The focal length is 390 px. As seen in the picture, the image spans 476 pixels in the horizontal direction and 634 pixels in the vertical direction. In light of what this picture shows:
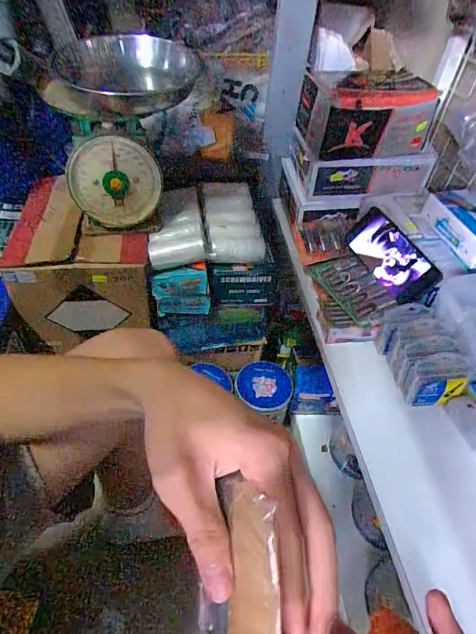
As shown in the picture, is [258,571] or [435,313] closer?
[258,571]

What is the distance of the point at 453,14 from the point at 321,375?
0.634 metres

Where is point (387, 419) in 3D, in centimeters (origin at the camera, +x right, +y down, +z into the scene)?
(23.6, 16.1, 61.3)

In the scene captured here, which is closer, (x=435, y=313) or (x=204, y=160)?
(x=435, y=313)

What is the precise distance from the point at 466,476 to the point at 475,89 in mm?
657

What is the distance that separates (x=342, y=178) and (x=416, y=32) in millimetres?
478

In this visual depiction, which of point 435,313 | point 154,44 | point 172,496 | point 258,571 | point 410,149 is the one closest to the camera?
point 258,571

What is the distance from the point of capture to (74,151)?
564 millimetres

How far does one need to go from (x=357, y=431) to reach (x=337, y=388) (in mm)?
77

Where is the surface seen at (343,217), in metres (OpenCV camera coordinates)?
(0.195, -0.185, 0.722)

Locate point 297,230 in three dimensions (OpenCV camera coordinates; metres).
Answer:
(0.106, -0.156, 0.698)

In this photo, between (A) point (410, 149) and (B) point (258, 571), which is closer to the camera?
(B) point (258, 571)

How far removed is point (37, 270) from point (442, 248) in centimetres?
62.1

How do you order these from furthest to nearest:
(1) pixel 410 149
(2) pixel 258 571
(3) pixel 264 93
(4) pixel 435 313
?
(3) pixel 264 93 → (1) pixel 410 149 → (4) pixel 435 313 → (2) pixel 258 571

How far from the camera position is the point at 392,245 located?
0.605 m

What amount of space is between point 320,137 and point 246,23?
0.475 m

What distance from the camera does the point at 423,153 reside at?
26.53 inches

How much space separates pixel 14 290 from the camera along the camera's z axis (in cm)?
60.9

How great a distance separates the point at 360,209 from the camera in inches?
27.88

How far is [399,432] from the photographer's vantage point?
607mm

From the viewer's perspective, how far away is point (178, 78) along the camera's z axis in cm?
65.8

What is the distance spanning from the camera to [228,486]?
0.206 meters

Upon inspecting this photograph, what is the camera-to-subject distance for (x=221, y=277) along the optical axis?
2.149 feet
